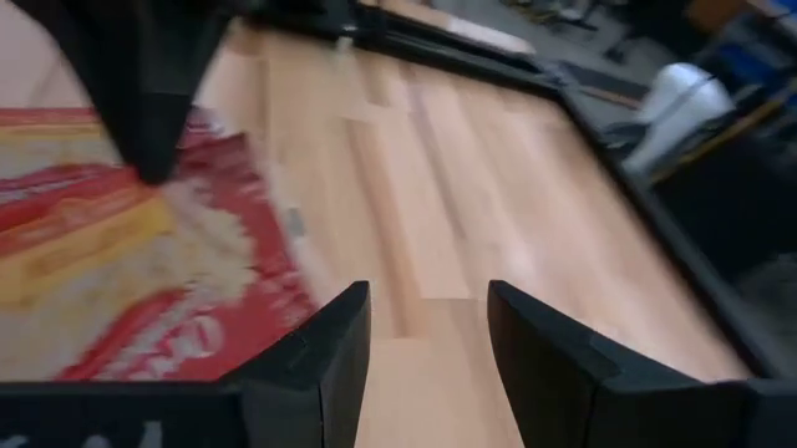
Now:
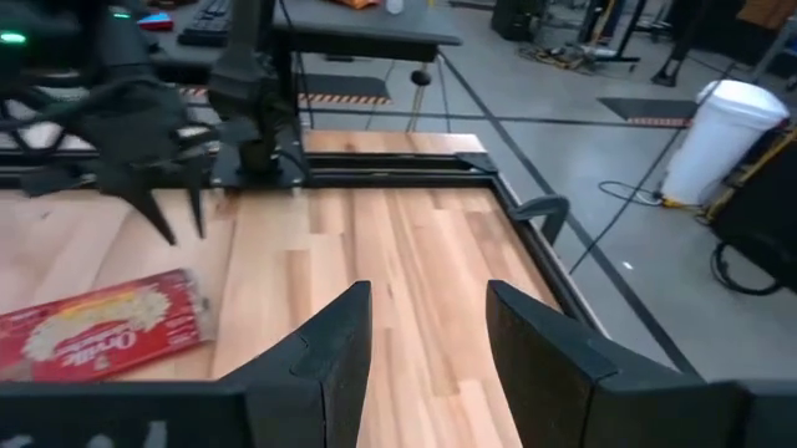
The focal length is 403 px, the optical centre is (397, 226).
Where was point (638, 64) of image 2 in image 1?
[596, 34]
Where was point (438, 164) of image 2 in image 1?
[503, 60]
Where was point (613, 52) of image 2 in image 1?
[578, 16]
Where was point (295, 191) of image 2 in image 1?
[342, 42]
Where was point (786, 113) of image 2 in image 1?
[729, 107]
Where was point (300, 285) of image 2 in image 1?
[373, 167]
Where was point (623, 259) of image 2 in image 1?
hidden
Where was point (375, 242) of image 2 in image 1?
[451, 132]
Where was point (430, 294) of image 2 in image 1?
[530, 208]
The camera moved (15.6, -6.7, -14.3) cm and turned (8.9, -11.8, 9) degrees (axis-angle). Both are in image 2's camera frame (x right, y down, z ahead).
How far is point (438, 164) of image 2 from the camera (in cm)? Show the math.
Match in image 1: (503, 60)
Lens distortion: small
With the camera's turn undone = (503, 60) rotated by (-8.9, 11.8, -9) degrees = (565, 99)
Disparity in x = 565 - 438 = 127 px
Pixels from centre = 565 - 397 = 168 px
Depth = (focal length * move right - pixels from centre * move ahead) / disparity = (403 * 15.6 - 168 * (-14.3)) / 127 = (6286.8 - (-2402.4)) / 127 = 8689.2 / 127 = 68.4 cm
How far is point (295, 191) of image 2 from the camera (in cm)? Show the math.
Match in image 1: (342, 42)
Lens distortion: small
With the camera's turn undone = (342, 42) rotated by (-8.9, 11.8, -9) degrees = (404, 119)
Disparity in x = 404 - 295 = 109 px
Pixels from centre = 404 - 397 = 7 px
Depth = (focal length * move right - pixels from centre * move ahead) / disparity = (403 * 15.6 - 7 * (-14.3)) / 109 = (6286.8 - (-100.1)) / 109 = 6386.9 / 109 = 58.6 cm
